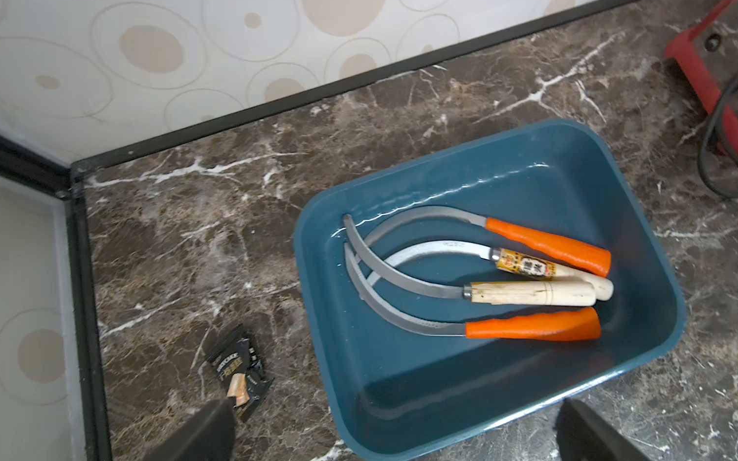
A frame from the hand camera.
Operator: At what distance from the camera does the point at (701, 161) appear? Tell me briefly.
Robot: The camera is separated from the point at (701, 161) by 36.6 centimetres.
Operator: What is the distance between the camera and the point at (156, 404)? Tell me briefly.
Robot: Measured from the camera, the point at (156, 404) is 37.3 centimetres away.
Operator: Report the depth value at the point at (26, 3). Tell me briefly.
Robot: The point at (26, 3) lies at roughly 31.4 centimetres from the camera.
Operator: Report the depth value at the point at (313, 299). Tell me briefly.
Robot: In camera coordinates, the point at (313, 299) has a depth of 32.2 centimetres.
